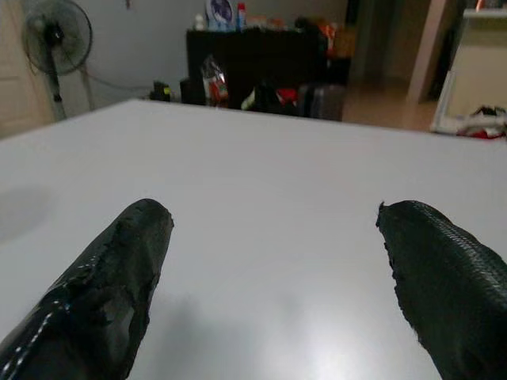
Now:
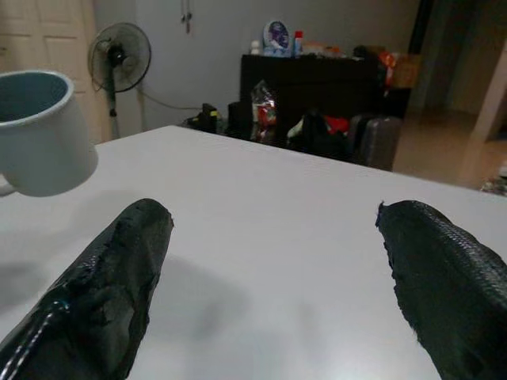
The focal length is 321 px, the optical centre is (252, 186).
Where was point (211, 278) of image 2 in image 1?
[206, 212]
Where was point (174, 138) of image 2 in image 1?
[137, 113]
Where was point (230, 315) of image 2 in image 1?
[228, 233]
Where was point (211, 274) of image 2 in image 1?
[205, 209]
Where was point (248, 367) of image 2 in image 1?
[250, 261]
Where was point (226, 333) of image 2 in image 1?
[228, 244]
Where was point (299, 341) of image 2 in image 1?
[284, 242]
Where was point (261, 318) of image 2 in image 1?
[252, 232]
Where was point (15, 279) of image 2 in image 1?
[34, 231]
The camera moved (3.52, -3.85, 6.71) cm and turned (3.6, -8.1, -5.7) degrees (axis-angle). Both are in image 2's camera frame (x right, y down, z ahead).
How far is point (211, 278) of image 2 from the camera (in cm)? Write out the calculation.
Match in image 1: (206, 212)
Lens distortion: small
Corrected for the turn = (206, 212) rotated by (-3.6, 8.1, 5.7) degrees = (248, 230)
Parallax in y = 230 - 278 = -48 px
Pixels from centre = 230 - 186 = 44 px
Depth = (focal length * move down - pixels from centre * move ahead) / parallax = (321 * (-3.85) - 44 * 6.71) / (-48) = (-1235.85 - 295.24) / (-48) = -1531.09 / (-48) = 31.9 cm
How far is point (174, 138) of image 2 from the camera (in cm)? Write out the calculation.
Match in image 1: (137, 113)
Lens distortion: small
Corrected for the turn = (137, 113) rotated by (-3.6, 8.1, 5.7) degrees = (193, 128)
Parallax in x = 193 - 174 = 19 px
Pixels from centre = 193 - 252 = -59 px
Depth = (focal length * move right - pixels from centre * move ahead) / parallax = (321 * 3.52 - (-59) * 6.71) / 19 = (1129.92 - (-395.89)) / 19 = 1525.81 / 19 = 80.3 cm
